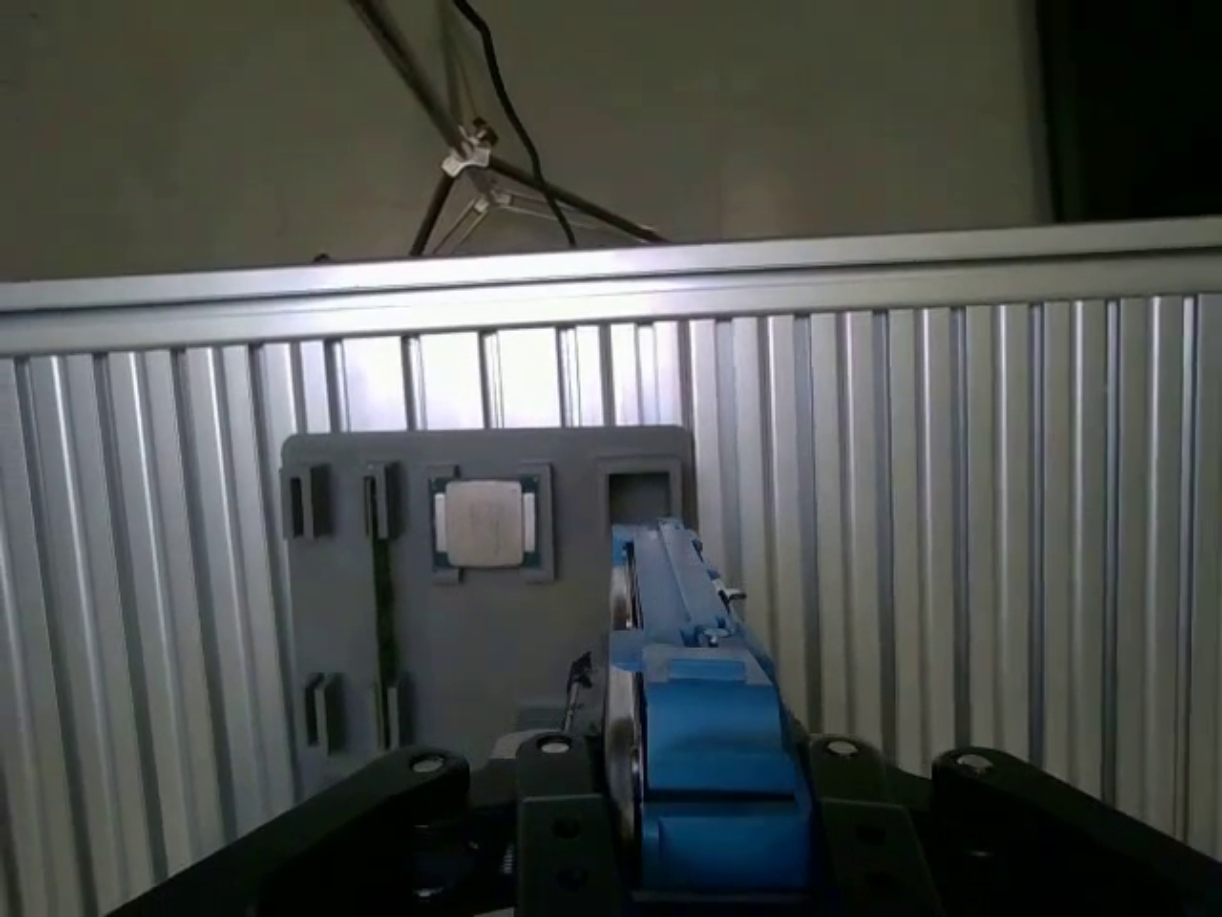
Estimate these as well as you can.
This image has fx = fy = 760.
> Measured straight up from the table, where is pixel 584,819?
Its height is 29.9cm.
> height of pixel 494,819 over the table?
Its height is 28.5cm.
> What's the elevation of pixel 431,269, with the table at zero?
Its height is 0.0cm.
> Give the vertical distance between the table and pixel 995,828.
Its height is 28.6cm.
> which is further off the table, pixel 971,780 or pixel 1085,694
Pixel 971,780 is higher.
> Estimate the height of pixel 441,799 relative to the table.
It's 28.5cm up.
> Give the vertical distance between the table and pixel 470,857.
Its height is 28.5cm.
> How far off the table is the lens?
It's 38.7cm up.
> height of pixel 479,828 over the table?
Its height is 28.5cm.
